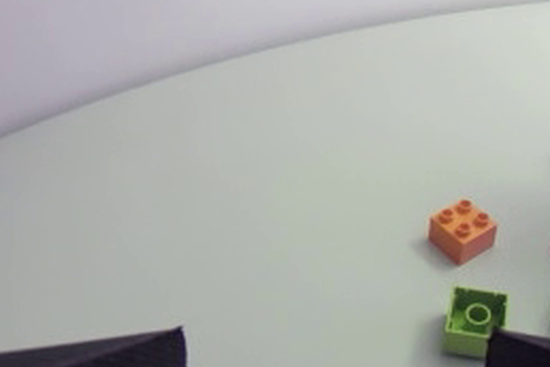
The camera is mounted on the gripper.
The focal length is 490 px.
The orange block at <463, 229> has a width of three centimetres.
